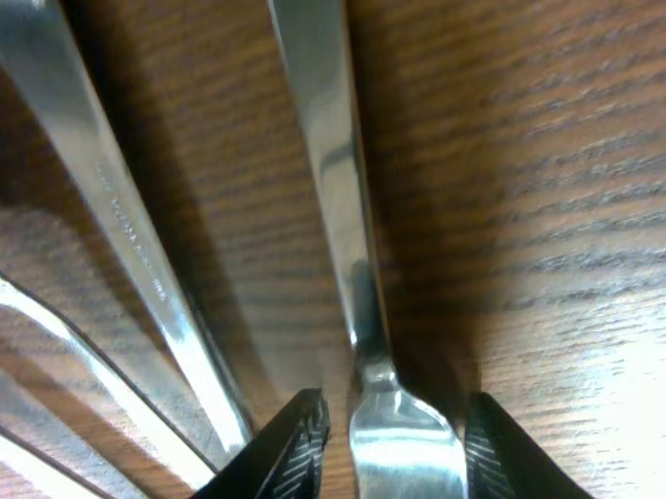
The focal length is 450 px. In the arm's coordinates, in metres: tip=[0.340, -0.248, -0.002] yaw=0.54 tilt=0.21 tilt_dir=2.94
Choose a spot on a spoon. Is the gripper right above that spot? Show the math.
Spoon: at (408, 452)
Where the gripper would land: (389, 411)
Gap right in the image ≈ 0.004 m
Gap up in the image ≈ -0.011 m
Image right, in the arm's axes = (cos(yaw), sin(yaw)) = (cos(0.54), sin(0.54)) = (0.858, 0.514)
Image up, in the arm's axes = (-sin(yaw), cos(yaw)) = (-0.514, 0.858)
Move = gap right * image right + gap up * image up = 0.004 * (0.858, 0.514) + (-0.011) * (-0.514, 0.858) = (0.009, -0.007) m
Target = tip + move = (0.340, -0.248) + (0.009, -0.007) = (0.349, -0.255) m
Length of the move = sqrt(0.009^2 + (-0.007)^2) = 0.011 m
Lined up (within 0.02 m)? 0.011 < 0.02, so yes
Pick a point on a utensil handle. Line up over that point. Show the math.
Utensil handle: at (308, 20)
Where the gripper would land: (389, 411)
Gap right in the image ≈ -0.015 m
Gap up in the image ≈ 0.076 m
Image right, in the arm's axes = (cos(yaw), sin(yaw)) = (cos(0.54), sin(0.54)) = (0.858, 0.514)
Image up, in the arm's axes = (-sin(yaw), cos(yaw)) = (-0.514, 0.858)
Move = gap right * image right + gap up * image up = -0.015 * (0.858, 0.514) + 0.076 * (-0.514, 0.858) = (-0.052, 0.057) m
Target = tip + move = (0.340, -0.248) + (-0.052, 0.057) = (0.288, -0.191) m
Length of the move = sqrt((-0.052)^2 + 0.057^2) = 0.077 m
Lined up already (within 0.02 m)? 0.077 >= 0.02, so no
